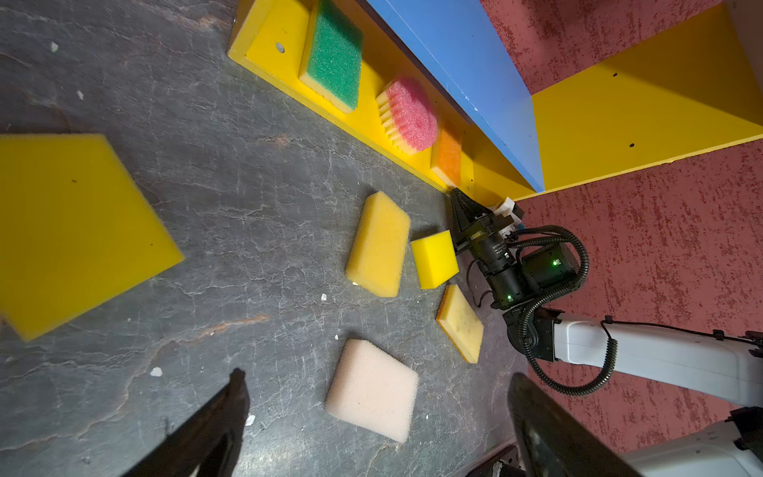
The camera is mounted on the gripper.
### As the camera sees it, on which side, right or left, is the golden rectangular foam sponge at (86,241) free to be touched without a sideways swipe also catching the bright yellow sponge at (374,264)?
left

### To keep a tool well away from the cream rectangular foam sponge at (372,391), on which side of the golden rectangular foam sponge at (86,241) should it wait, right or left in the image?
left

### After rotating the image 180 degrees, would the green sponge at (330,70) be shown lower than the golden rectangular foam sponge at (86,241)?
yes

